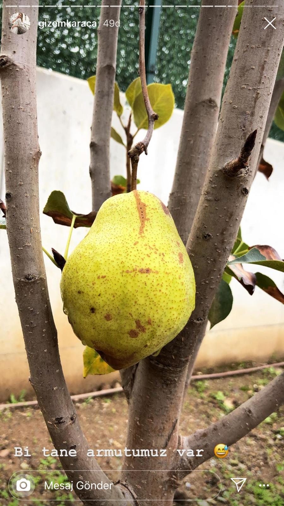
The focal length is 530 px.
(1) Not the length, the width: how wide is the pear at (128, 281) in metres? Return JSON.
Solution: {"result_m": 0.093}
(2) How far is the brown dried leaf at (242, 275) from me, looking through this camera in metres? Return JSON.
Solution: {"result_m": 0.348}
(3) Which sits in front relative to the camera, the pear at (128, 281) or the green leaf at (65, 211)? Return JSON.
Solution: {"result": "pear"}
